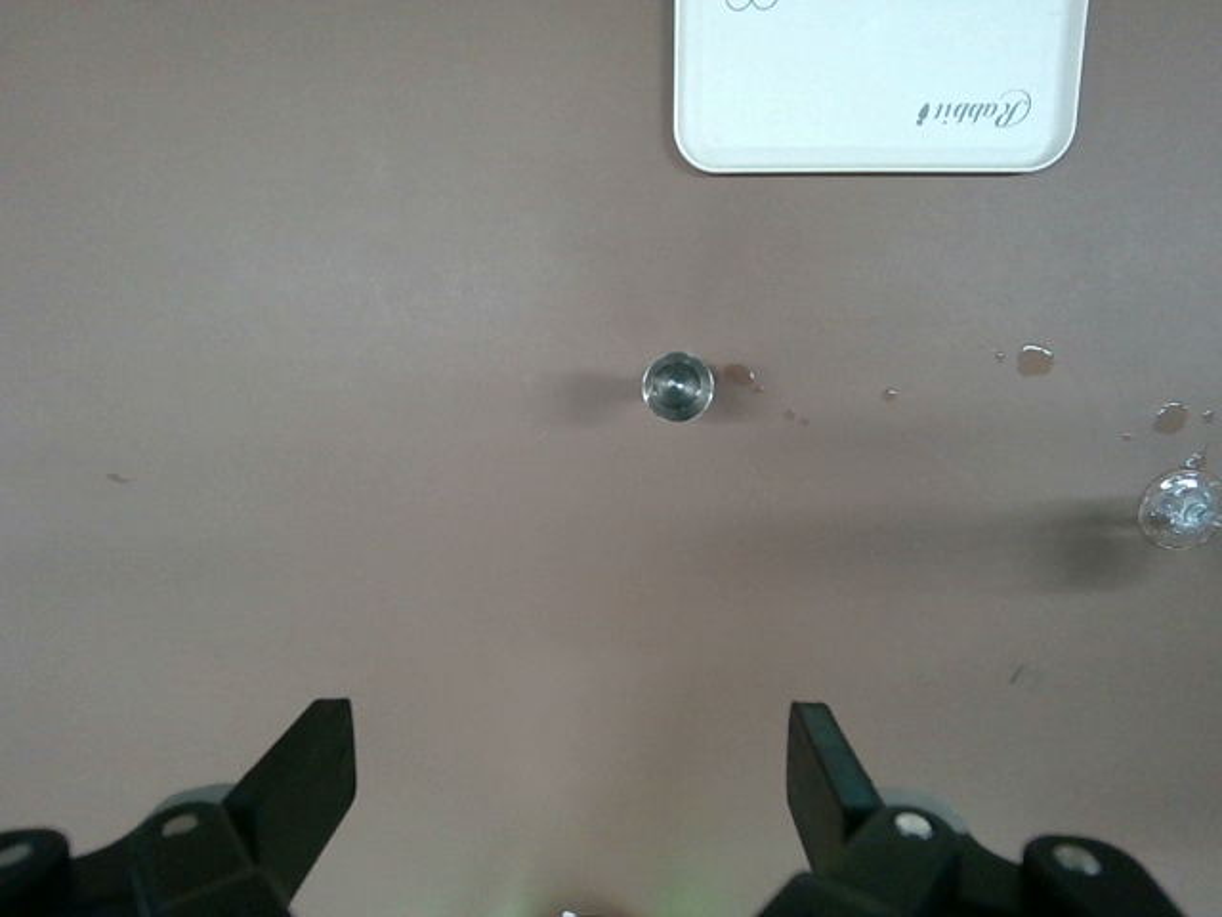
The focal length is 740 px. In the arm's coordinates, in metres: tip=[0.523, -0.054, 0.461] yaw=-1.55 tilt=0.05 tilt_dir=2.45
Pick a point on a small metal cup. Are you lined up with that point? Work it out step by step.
Small metal cup: at (676, 386)
Going straight down, the gripper lands at: (623, 470)
Error right in the picture ≈ 0.043 m
Error up in the picture ≈ 0.070 m
Picture right, in the arm's axes = (cos(yaw), sin(yaw)) = (cos(-1.55), sin(-1.55)) = (0.021, -1.000)
Picture up, in the arm's axes = (-sin(yaw), cos(yaw)) = (1.000, 0.021)
Move = error right · picture right + error up · picture up = 0.043 · (0.021, -1.000) + 0.070 · (1.000, 0.021) = (0.071, -0.042) m
Target = tip + move = (0.523, -0.054) + (0.071, -0.042) = (0.594, -0.096) m
Length of the move = √(0.071² + (-0.042)²) = 0.082 m
Lined up (within 0.02 m)? 0.082 ≥ 0.02, so no
